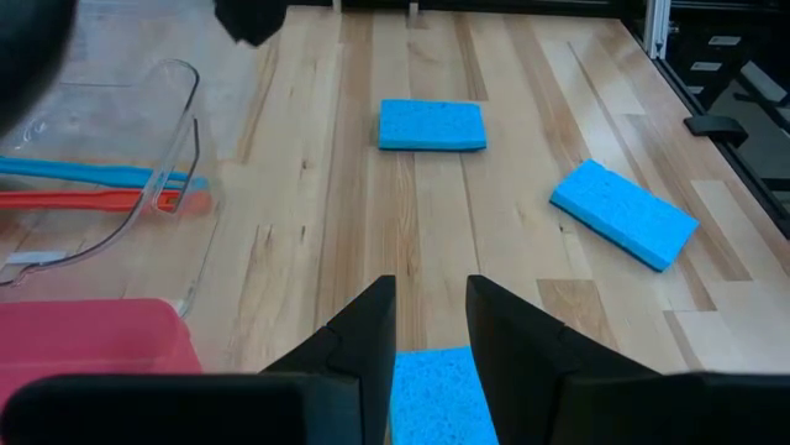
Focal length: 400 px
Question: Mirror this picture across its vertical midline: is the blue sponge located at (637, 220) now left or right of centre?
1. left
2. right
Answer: 1. left

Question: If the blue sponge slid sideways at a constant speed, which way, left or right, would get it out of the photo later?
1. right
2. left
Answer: 2. left

